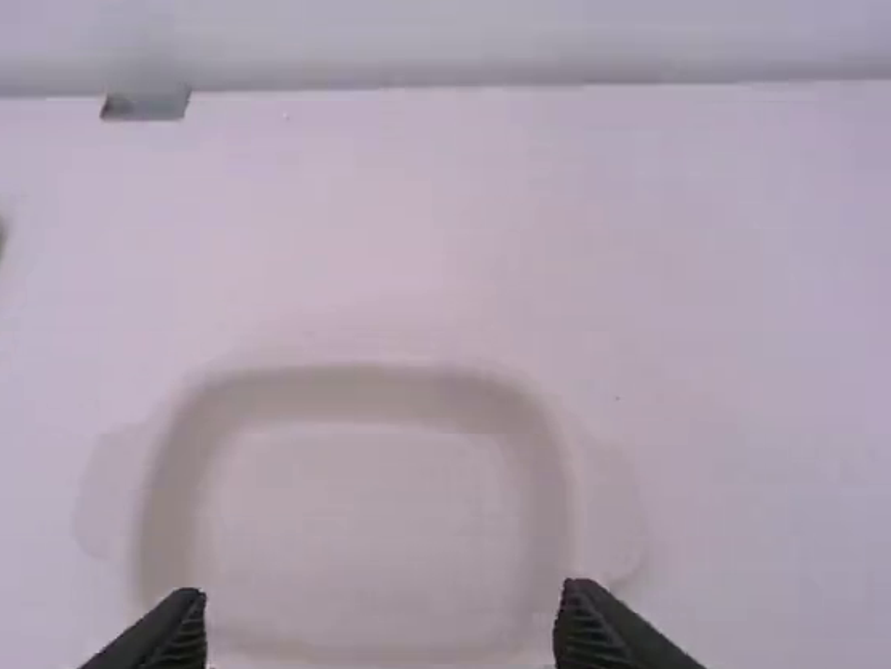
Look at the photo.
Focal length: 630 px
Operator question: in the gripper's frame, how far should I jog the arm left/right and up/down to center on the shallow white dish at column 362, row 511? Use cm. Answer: left by 1.1 cm, down by 11.1 cm
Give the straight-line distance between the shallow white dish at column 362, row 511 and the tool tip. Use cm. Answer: 20.8 cm
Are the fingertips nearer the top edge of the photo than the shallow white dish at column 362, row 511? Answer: no
